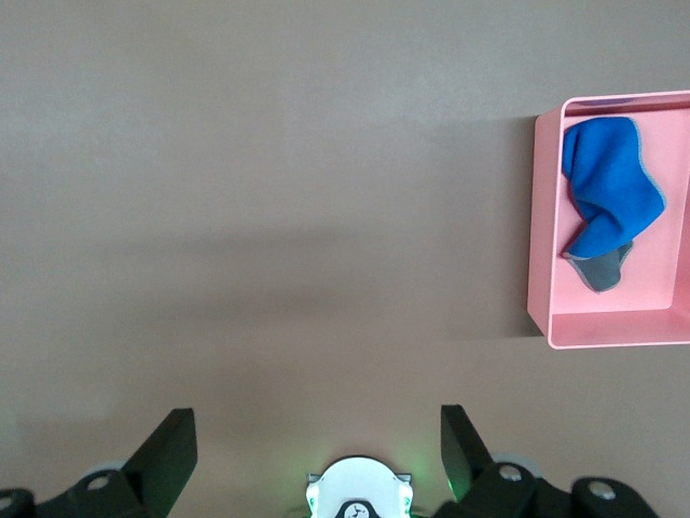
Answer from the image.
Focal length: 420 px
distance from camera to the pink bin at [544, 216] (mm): 563
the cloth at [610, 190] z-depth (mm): 553
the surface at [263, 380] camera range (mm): 704
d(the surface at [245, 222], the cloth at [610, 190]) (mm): 517
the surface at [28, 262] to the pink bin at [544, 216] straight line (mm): 796
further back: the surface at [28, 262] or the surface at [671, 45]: surface at [28, 262]
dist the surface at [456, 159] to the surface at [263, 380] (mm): 471
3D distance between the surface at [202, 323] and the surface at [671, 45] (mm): 791
